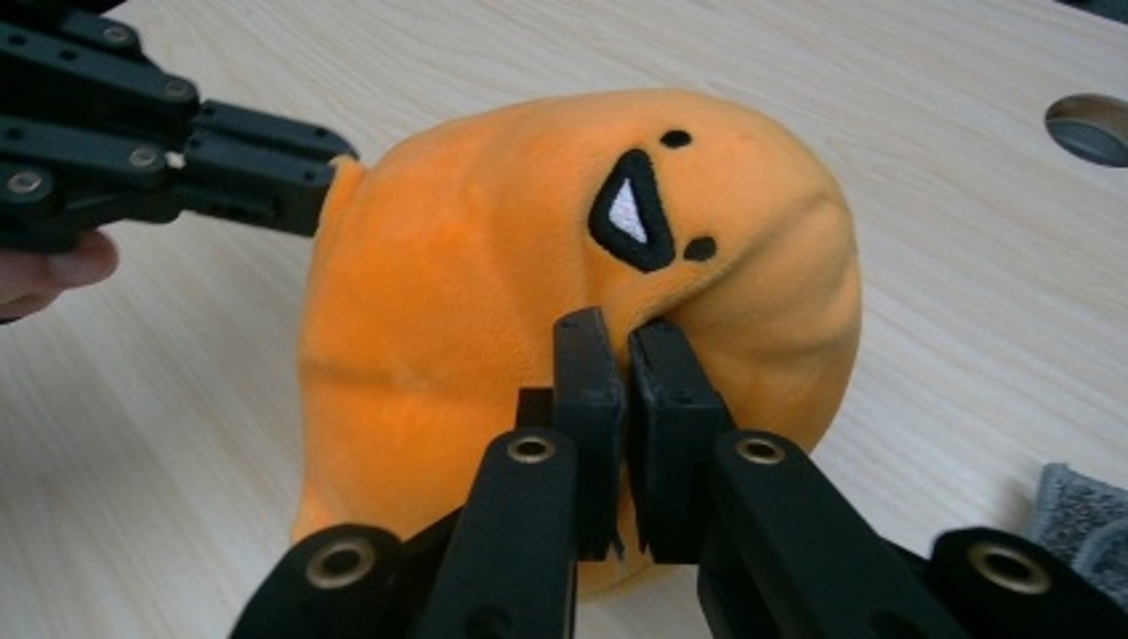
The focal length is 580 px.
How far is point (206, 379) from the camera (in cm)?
25.7
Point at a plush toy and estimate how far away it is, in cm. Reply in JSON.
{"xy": [637, 203], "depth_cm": 9.3}
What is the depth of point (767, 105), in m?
0.309
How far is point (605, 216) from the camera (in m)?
0.093
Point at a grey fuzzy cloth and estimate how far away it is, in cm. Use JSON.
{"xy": [1078, 525], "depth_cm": 17.7}
